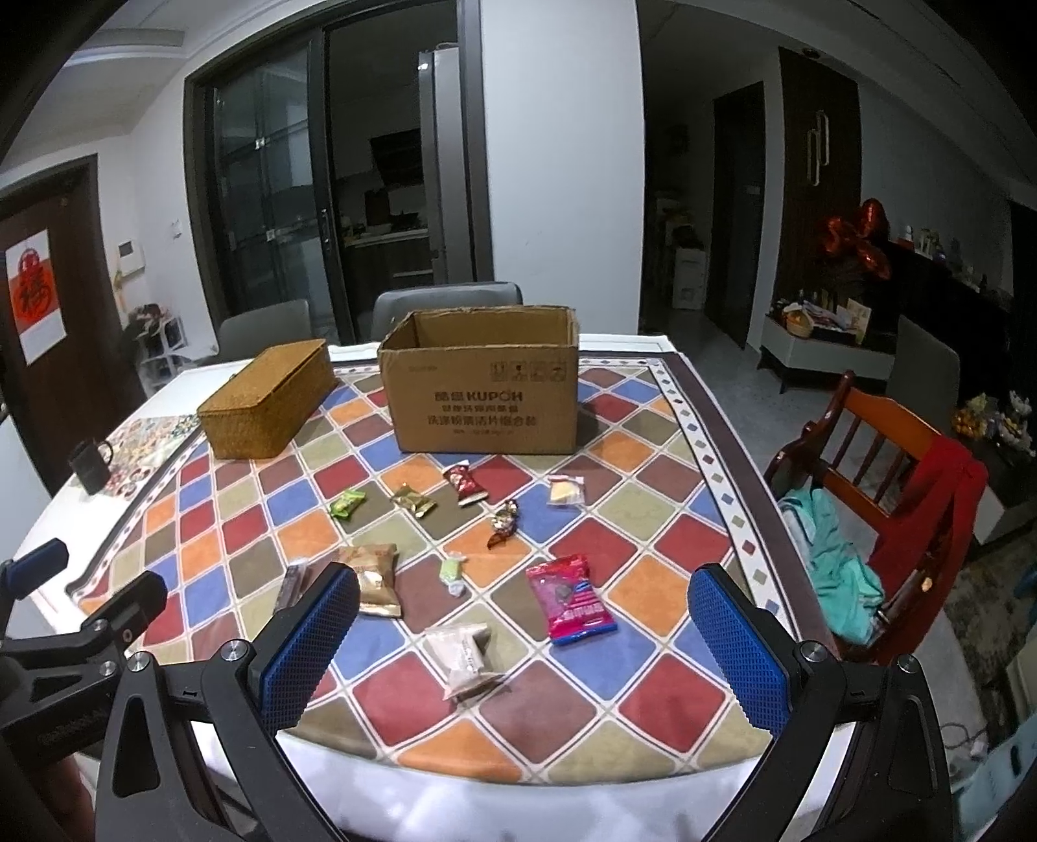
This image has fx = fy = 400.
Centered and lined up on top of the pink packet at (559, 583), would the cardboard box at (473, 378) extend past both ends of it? Yes.
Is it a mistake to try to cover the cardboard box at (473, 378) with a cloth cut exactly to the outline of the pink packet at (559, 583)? Yes.
